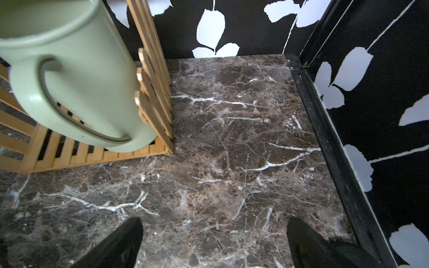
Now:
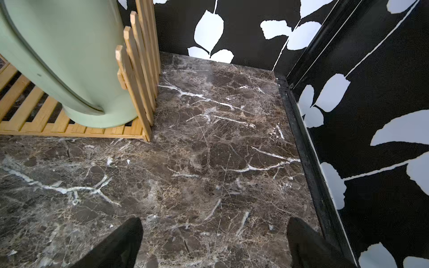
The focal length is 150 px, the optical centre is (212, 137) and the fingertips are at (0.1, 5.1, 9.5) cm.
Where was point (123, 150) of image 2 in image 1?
[151, 166]
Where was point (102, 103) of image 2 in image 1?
[128, 132]
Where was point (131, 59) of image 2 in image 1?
[146, 94]
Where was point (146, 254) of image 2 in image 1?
[187, 254]
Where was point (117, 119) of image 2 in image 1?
[142, 142]
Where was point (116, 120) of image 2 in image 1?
[141, 143]
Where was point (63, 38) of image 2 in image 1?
[90, 94]
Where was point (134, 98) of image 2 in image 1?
[154, 125]
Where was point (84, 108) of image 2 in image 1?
[116, 145]
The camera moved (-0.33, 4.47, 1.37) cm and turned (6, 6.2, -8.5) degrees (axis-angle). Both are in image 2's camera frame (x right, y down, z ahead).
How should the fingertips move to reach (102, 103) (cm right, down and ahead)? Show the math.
Same point in image 1: (128, 132)
Lens distortion: small
With the camera's turn undone = (128, 132) rotated by (-6, -6.2, 8.5) degrees = (106, 133)
Disparity in y = 133 − 103 = 30 px
Pixels from centre = 133 − 137 = -4 px
Depth = (focal length × move down − pixels from centre × move ahead) ÷ disparity = (150 × 4.47 − (-4) × 1.37) ÷ 30 = (670.5 − (-5.48)) ÷ 30 = 675.98 ÷ 30 = 22.5 cm
Right of the camera ≈ -16.4 cm
Down from the camera ≈ -4.7 cm
From the fingertips = (right, down, depth) − fingertips = (-16.4, -4.7, 22.5) − (0.1, 5.1, 9.5) = (-16.5, -9.8, 13.0) cm
Between the fingers? no
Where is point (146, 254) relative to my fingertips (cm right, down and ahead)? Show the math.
Same point in image 1: (187, 254)
Lens distortion: small, but non-square pixels can throw off triangulation
Depth by eye ≈ 21.6 cm
Right of the camera ≈ -9.4 cm
Down from the camera ≈ 15.7 cm
From the fingertips = (right, down, depth) − fingertips = (-9.4, 15.7, 21.6) − (0.1, 5.1, 9.5) = (-9.5, 10.6, 12.1) cm
Between the fingers? no
